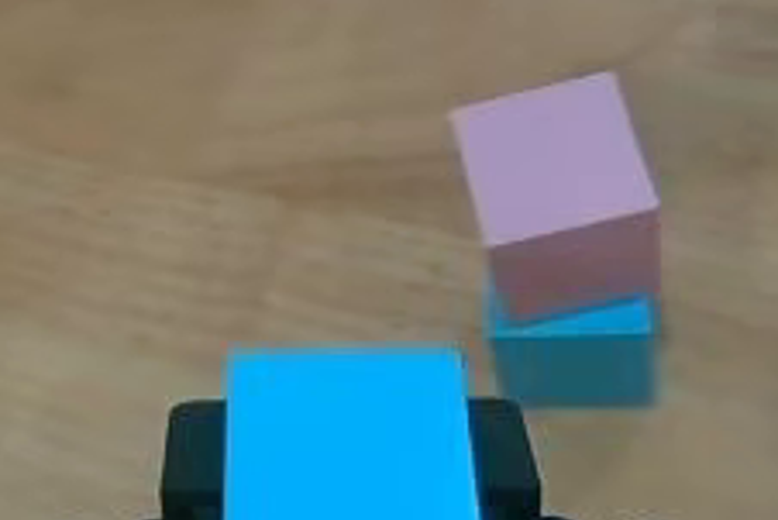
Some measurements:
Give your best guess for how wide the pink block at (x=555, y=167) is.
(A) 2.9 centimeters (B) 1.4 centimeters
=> A
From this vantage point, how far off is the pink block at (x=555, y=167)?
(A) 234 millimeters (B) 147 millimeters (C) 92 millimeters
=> A
